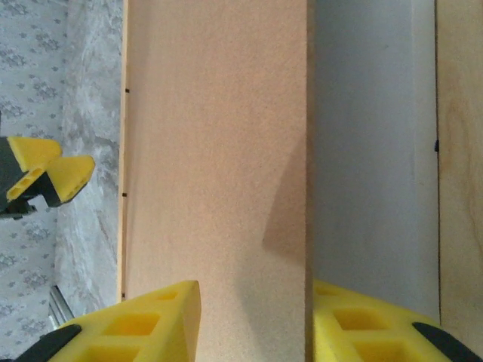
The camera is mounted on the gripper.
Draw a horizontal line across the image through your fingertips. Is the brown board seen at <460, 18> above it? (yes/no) Yes.
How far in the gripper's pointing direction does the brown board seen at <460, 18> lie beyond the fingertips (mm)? 58 mm or so.
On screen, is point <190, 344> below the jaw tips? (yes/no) Yes.
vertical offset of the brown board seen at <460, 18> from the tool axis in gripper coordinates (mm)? You'd move 81 mm up.
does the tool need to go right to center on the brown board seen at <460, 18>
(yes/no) yes
